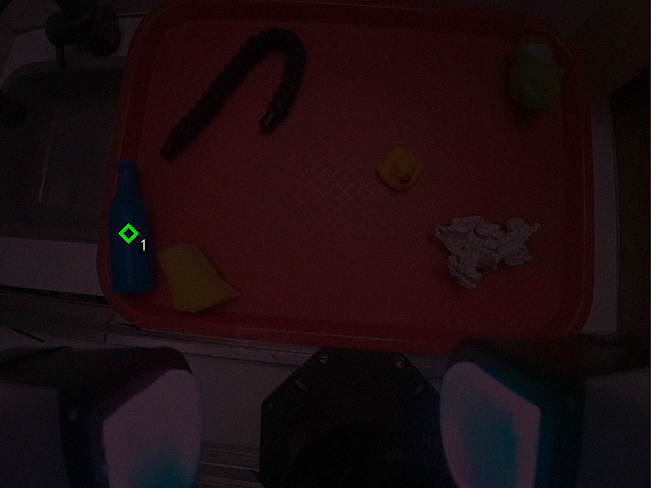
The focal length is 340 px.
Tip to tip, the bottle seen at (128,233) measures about 11.1 centimetres.
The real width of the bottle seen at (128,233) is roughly 3.2 centimetres.
